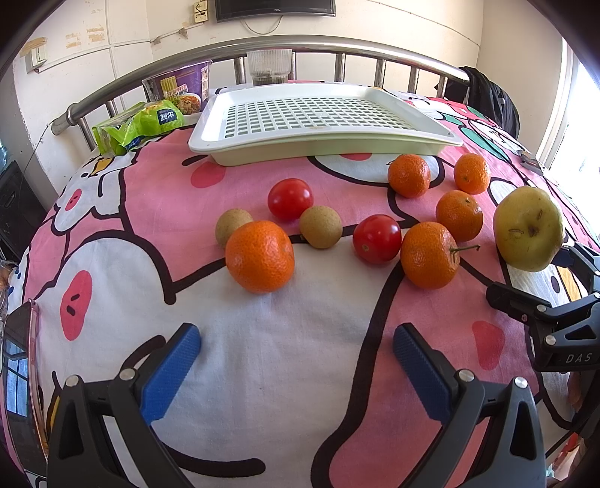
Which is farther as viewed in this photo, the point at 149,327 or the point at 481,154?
the point at 481,154

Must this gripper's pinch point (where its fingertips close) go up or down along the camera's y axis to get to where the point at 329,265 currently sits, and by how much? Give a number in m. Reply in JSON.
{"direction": "up", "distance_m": 0.031}

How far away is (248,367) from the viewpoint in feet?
0.330

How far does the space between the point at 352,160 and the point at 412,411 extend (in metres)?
0.219

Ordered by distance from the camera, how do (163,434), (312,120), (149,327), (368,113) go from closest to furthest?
(163,434) → (149,327) → (312,120) → (368,113)

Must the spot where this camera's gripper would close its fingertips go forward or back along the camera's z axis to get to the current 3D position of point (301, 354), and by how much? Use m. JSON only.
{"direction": "back", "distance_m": 0.025}

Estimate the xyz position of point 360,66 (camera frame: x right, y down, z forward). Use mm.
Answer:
(193, -576, 493)

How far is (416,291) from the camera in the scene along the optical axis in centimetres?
12.6

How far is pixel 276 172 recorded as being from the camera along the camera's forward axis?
0.198 meters

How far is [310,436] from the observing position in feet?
0.266

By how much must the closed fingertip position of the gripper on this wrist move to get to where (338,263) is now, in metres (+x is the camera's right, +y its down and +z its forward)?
(0.025, -0.032, 0.007)

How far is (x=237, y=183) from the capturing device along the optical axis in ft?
0.620

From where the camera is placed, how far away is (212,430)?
0.081m

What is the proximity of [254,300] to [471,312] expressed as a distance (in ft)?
0.449

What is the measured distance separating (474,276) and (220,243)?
17.7 centimetres

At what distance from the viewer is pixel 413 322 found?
0.115 m

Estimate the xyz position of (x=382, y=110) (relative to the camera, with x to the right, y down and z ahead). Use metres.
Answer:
(0.143, -0.246, 0.307)

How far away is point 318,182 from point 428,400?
6.90 inches

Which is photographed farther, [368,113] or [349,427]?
[368,113]

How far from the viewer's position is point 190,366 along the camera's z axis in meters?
0.093

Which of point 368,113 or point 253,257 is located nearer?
point 253,257

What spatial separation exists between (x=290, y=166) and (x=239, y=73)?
522 mm

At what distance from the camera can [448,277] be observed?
0.108m

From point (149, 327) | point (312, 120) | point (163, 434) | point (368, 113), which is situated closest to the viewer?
point (163, 434)

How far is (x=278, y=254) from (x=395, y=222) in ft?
0.237

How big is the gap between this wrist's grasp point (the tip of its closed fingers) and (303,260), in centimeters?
3.5

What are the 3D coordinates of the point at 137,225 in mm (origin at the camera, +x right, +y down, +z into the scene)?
(-134, -28, 160)
